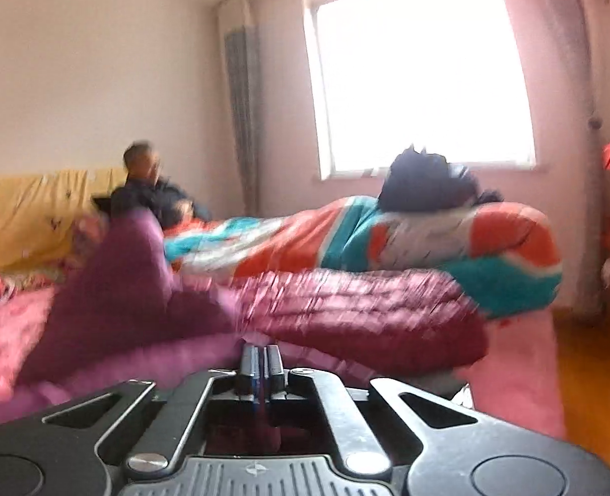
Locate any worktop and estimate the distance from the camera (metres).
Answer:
No worktop in view, so I can't say.
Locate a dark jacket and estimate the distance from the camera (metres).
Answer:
151,191, 1.55 m
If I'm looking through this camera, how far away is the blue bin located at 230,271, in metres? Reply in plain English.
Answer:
I can't find the blue bin in this picture.
